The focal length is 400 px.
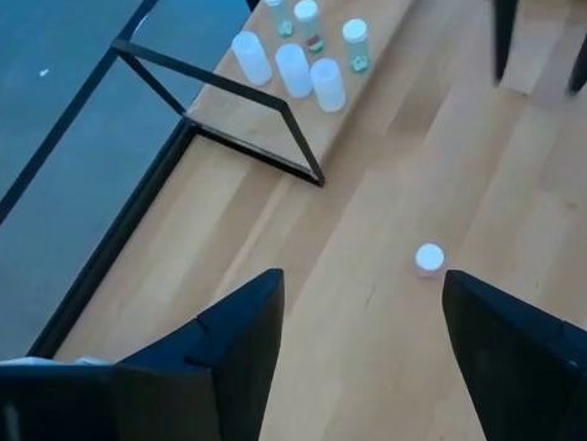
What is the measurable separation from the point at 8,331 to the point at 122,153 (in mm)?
781

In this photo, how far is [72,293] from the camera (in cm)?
52.3

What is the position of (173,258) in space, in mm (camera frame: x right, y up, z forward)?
(-151, -48, 525)

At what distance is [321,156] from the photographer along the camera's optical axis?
0.47 metres

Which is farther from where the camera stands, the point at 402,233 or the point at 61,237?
the point at 61,237

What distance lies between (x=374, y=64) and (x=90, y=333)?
487 mm

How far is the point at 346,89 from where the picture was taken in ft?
1.60

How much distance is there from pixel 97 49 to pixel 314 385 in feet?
6.59

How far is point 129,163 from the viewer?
1.67m

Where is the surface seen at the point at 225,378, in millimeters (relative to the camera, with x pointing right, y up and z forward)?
(-11, -26, 68)

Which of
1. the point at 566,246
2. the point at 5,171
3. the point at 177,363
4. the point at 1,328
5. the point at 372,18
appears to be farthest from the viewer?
the point at 5,171

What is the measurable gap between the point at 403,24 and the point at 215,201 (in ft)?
1.17

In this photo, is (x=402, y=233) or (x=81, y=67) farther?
(x=81, y=67)

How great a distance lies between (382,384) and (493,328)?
379mm

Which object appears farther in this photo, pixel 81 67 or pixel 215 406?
pixel 81 67

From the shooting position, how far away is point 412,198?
0.47 metres

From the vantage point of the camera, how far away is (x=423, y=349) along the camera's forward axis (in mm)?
419

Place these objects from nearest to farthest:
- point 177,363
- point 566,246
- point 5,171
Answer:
point 177,363
point 566,246
point 5,171

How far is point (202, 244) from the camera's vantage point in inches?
20.52

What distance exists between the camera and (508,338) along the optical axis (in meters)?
0.07

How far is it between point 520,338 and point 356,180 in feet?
1.44

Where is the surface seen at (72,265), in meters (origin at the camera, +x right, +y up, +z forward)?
(-0.827, -0.172, 1.581)

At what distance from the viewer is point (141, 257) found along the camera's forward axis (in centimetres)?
53.6
